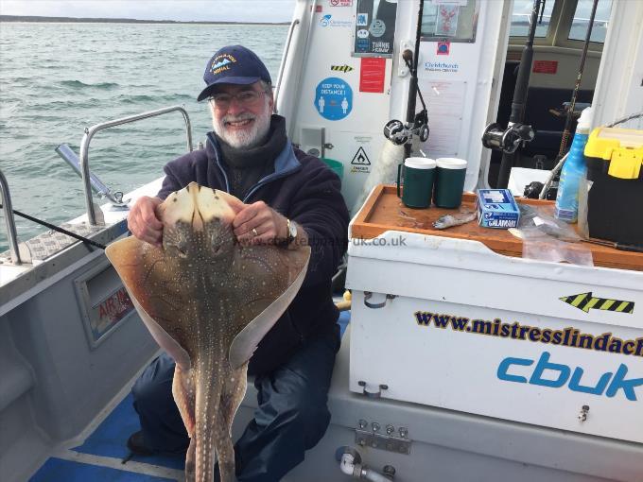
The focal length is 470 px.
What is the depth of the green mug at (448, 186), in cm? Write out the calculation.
Endpoints: (451, 157), (448, 209)
Physical size ≈ 21.0 cm
Size in the image = √((451 - 448)² + (209 - 157)²) = 52 px
Depth = focal length · physical size / size in the image = 470 · 21.0 / 52 = 189.8 cm
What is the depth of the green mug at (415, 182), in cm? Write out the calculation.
Endpoints: (418, 156), (418, 208)
Physical size ≈ 21.0 cm
Size in the image = 208 - 156 = 52 px
Depth = focal length · physical size / size in the image = 470 · 21.0 / 52 = 189.8 cm
